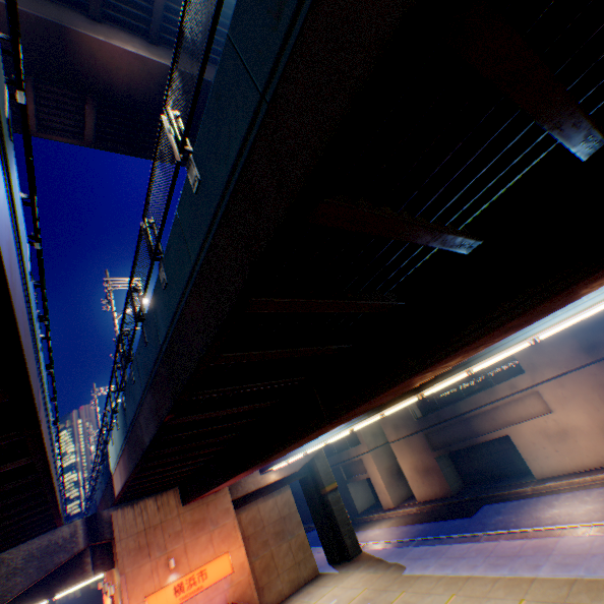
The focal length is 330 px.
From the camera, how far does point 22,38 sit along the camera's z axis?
11.5 metres

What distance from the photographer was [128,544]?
16990 millimetres

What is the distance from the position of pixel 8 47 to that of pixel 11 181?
13.4m

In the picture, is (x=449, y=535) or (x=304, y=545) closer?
(x=449, y=535)

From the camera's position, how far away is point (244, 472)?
13008 millimetres

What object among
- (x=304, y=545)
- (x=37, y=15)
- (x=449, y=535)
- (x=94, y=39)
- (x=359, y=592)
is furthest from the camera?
(x=304, y=545)

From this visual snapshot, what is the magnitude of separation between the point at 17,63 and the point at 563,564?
66.0 ft

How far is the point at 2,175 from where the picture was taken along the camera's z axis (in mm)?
2893

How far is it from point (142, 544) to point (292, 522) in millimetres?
11069

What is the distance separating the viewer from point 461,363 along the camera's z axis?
35.7 ft

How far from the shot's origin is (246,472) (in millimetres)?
13693

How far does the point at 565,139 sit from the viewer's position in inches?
142

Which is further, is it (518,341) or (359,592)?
(359,592)

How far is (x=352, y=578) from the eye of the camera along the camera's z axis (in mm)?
19517

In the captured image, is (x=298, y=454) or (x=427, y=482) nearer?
(x=298, y=454)

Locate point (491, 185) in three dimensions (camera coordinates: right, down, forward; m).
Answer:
(2.65, -1.62, 4.56)

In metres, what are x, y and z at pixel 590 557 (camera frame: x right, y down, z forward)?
(10.86, 9.65, 11.82)

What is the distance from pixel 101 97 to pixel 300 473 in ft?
86.1

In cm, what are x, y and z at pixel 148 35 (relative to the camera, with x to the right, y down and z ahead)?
(-637, -1110, 1400)

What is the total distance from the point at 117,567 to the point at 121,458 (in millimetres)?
8663

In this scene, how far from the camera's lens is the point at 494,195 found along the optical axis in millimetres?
4559

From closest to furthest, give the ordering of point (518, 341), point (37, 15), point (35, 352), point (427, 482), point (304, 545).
point (35, 352) < point (518, 341) < point (37, 15) < point (304, 545) < point (427, 482)

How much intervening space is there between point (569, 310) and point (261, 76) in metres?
9.42
